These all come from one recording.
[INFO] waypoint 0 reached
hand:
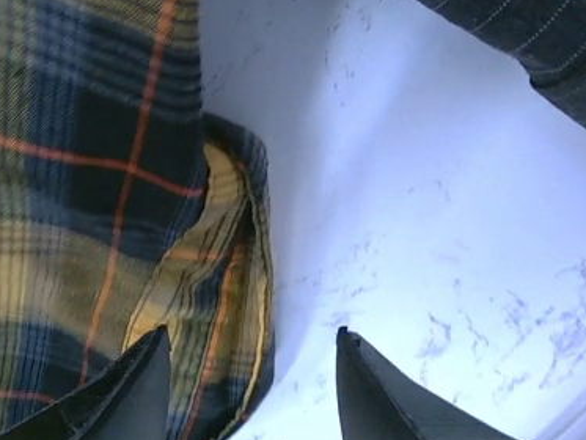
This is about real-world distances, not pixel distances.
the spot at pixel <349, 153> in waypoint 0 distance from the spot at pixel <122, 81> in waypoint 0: 3.6in
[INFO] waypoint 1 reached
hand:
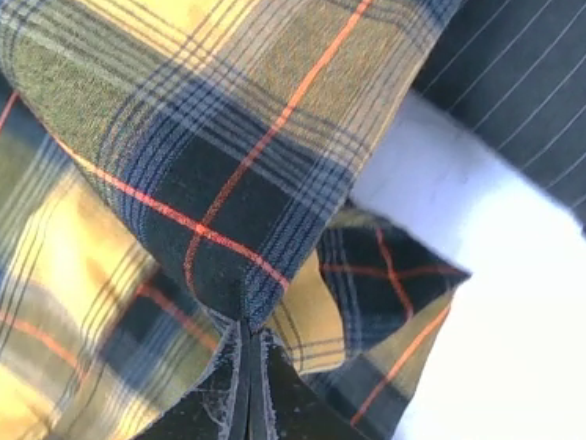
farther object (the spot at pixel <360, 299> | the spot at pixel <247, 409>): The spot at pixel <360, 299>
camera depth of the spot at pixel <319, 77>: 7.0in
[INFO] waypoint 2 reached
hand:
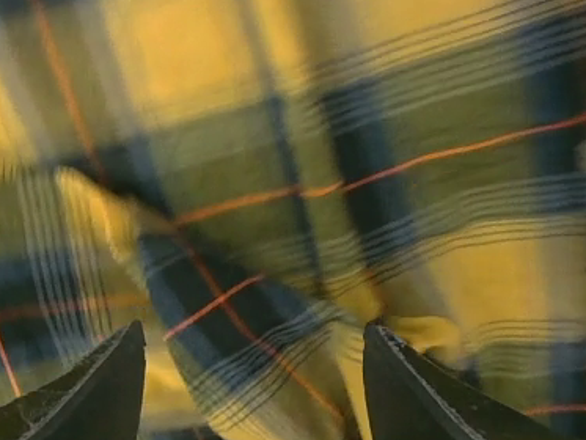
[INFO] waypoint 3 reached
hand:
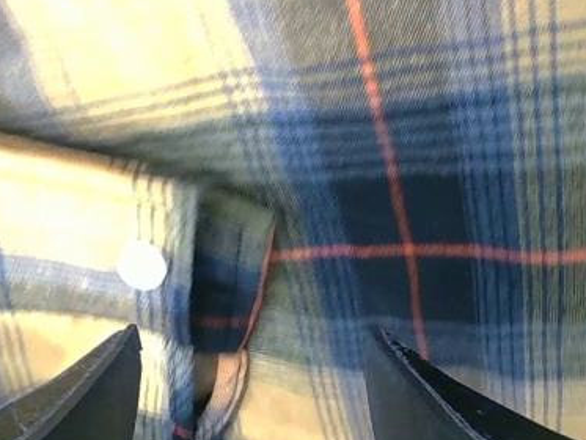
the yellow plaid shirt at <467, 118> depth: 4.8in
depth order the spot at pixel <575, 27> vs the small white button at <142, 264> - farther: The small white button at <142, 264>
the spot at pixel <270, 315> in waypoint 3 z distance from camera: 6.4in
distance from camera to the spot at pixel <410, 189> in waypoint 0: 8.5in
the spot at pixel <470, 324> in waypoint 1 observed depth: 10.7in
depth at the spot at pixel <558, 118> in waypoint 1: 9.2in
